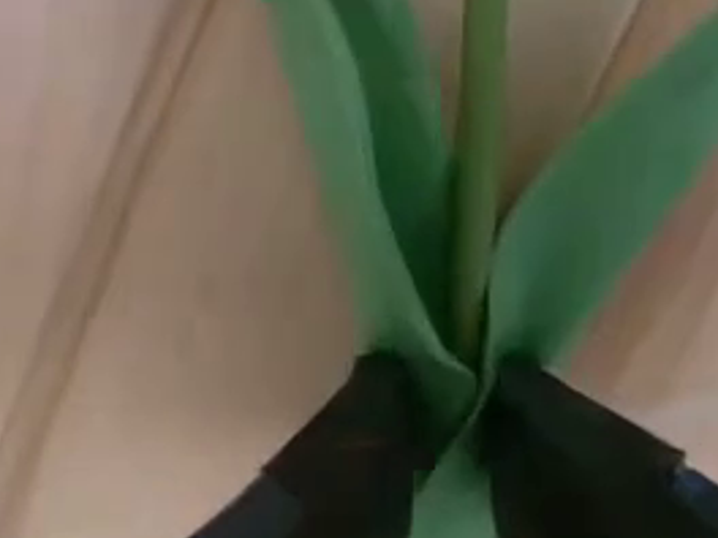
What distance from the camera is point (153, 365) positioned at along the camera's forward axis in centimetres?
8.7

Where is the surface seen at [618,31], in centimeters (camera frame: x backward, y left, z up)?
(-8.2, -2.4, 2.2)

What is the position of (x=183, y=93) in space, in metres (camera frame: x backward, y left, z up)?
(-0.079, 0.016, 0.016)

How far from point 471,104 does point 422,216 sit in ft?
0.04

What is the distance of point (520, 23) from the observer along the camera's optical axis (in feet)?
0.26

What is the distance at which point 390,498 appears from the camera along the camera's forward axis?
0.244 ft

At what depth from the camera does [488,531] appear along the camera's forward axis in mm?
99

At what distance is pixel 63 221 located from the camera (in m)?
0.08

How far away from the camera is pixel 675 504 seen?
6.7cm

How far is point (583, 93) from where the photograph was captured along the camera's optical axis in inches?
3.25

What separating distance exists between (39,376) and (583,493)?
0.171 feet

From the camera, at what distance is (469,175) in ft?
0.28

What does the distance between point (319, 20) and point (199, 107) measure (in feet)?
0.04

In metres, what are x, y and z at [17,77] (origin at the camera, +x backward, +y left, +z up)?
(-0.077, 0.030, 0.017)

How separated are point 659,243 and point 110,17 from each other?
0.06m

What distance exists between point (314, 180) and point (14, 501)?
0.150 feet

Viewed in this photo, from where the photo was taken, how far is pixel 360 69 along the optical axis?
3.14 inches

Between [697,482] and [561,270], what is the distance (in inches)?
1.00
